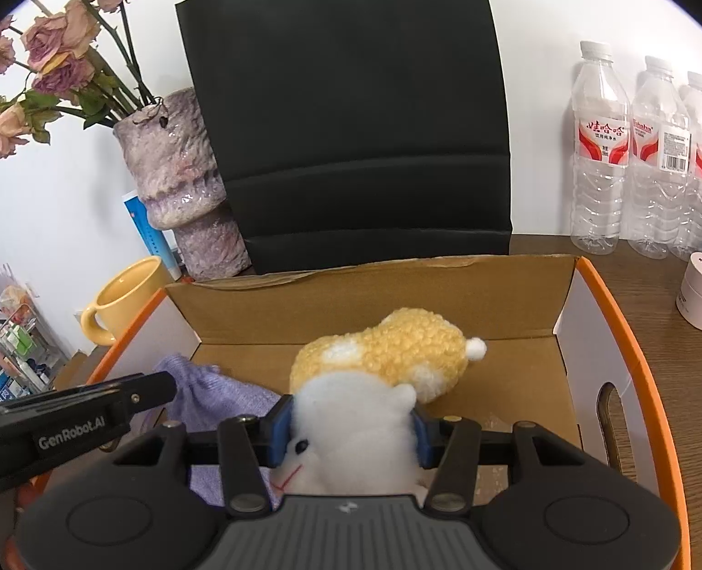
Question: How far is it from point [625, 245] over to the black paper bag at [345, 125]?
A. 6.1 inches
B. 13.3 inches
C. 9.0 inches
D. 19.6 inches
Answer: B.

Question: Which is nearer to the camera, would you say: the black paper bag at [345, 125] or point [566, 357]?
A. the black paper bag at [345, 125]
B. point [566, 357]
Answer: B.

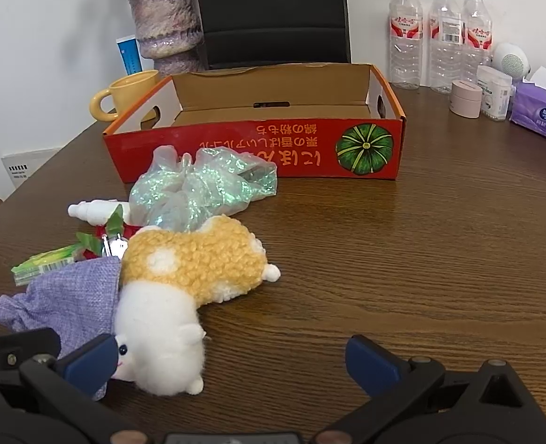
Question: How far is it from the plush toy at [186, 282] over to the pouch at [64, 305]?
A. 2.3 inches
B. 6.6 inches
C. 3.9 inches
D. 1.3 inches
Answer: C.

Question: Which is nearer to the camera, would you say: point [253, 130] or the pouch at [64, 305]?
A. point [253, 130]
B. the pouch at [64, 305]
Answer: B.

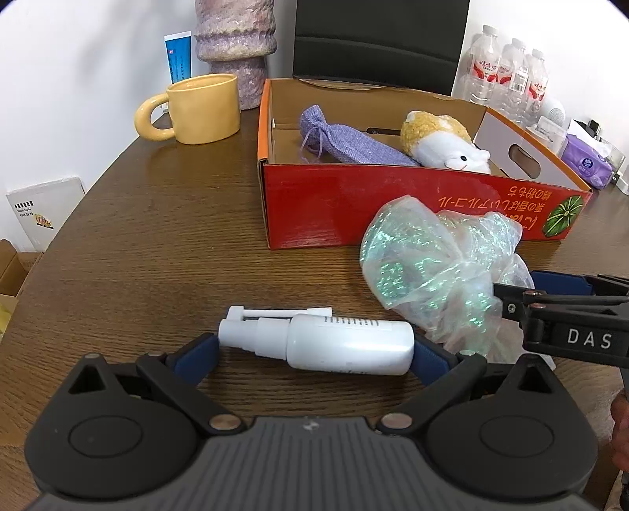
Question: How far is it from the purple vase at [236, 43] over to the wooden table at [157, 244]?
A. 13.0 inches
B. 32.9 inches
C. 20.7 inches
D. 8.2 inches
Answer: A.

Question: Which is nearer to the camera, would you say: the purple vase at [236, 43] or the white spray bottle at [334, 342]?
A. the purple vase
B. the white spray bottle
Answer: B.

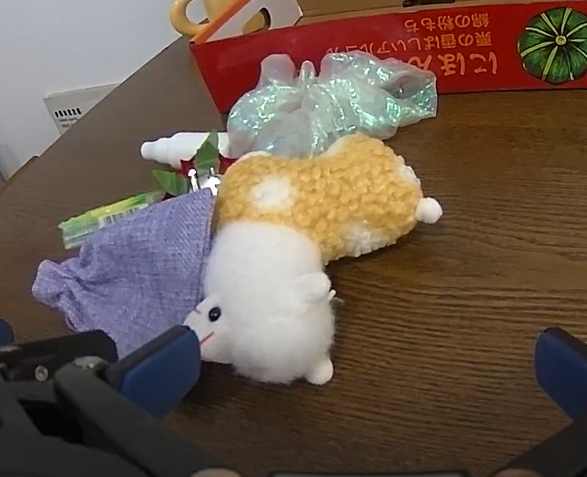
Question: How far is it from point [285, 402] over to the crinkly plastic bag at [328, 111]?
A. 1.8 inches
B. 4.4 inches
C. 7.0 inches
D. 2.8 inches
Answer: C.

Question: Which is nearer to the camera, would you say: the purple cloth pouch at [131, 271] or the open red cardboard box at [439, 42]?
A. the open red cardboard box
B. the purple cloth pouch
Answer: B.

